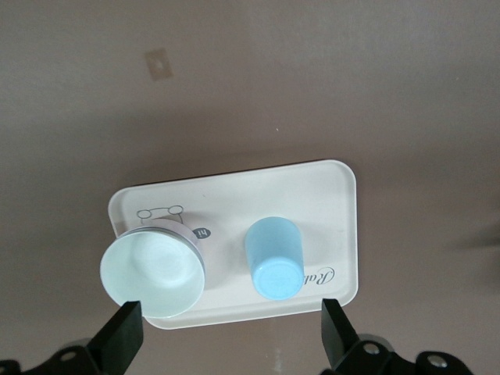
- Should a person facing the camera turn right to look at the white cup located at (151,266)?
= yes
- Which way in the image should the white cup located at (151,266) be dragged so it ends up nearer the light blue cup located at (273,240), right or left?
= right
